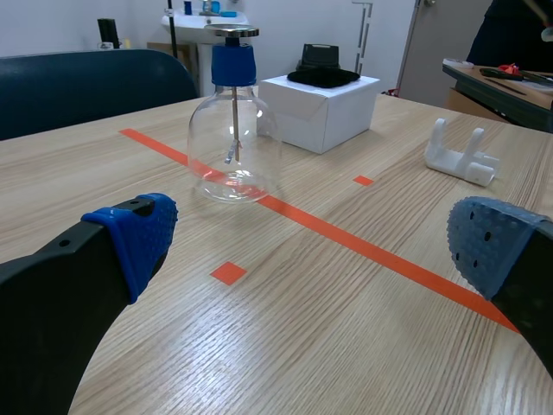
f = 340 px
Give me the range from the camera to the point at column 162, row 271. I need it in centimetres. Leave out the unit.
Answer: 25.7
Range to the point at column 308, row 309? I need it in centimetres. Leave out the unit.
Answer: 23.6
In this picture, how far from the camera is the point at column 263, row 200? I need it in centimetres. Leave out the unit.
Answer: 35.6
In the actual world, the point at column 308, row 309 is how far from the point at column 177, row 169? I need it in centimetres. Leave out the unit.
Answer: 24.9
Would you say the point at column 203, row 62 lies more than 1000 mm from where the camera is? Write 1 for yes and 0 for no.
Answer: 1
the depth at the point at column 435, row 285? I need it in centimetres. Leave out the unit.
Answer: 26.4
